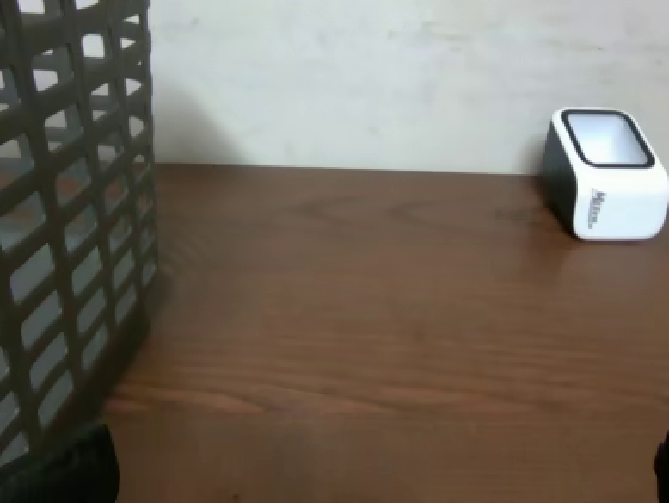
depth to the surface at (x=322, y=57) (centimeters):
55.0
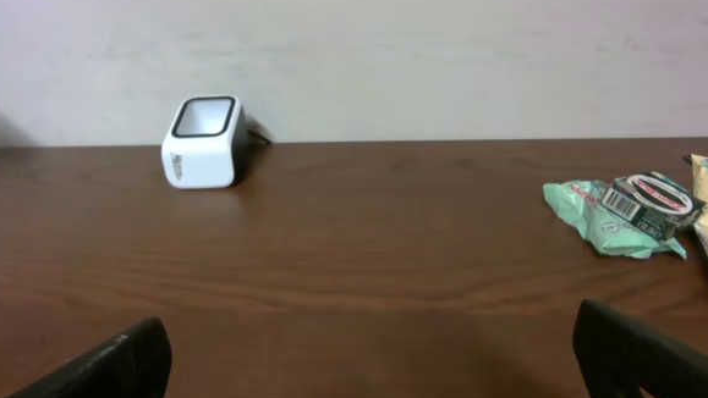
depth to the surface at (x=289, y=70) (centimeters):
56.4
